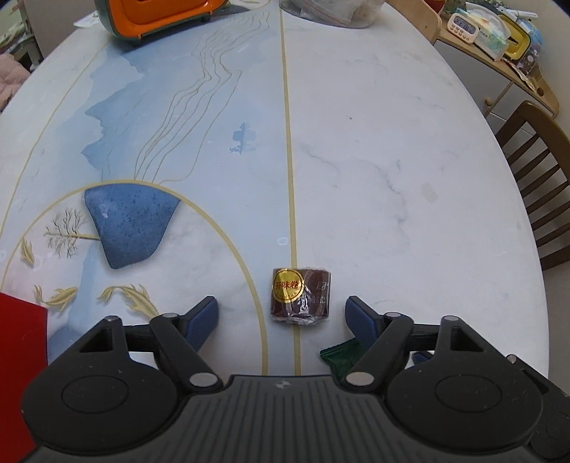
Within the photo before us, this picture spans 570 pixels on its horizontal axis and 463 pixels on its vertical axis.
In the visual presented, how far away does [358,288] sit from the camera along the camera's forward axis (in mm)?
175

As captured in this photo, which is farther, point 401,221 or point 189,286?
point 401,221

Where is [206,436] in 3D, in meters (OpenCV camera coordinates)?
(-0.015, 0.040, 0.041)

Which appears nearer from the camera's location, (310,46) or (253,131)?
(253,131)

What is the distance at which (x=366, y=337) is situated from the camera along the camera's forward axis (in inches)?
4.48

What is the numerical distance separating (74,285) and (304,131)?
0.227 m

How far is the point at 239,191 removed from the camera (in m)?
0.193

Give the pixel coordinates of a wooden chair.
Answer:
[549, 133]

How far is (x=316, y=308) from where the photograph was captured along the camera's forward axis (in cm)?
14.1

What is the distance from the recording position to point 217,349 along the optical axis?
15.0 cm

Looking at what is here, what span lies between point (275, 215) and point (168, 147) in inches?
4.33

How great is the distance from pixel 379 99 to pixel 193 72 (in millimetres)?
212

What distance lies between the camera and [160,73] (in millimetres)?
242

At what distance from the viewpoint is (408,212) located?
0.204m

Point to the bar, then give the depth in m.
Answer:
[338, 356], 0.146 m

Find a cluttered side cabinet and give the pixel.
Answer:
(499, 32)

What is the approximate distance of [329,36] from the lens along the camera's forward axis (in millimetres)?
311

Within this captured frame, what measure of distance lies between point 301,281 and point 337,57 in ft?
0.989

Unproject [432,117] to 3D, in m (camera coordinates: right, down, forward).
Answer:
(0.182, -0.145, 0.262)

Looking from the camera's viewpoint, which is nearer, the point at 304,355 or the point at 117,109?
the point at 304,355

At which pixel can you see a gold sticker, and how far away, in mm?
(288, 285), 147 mm
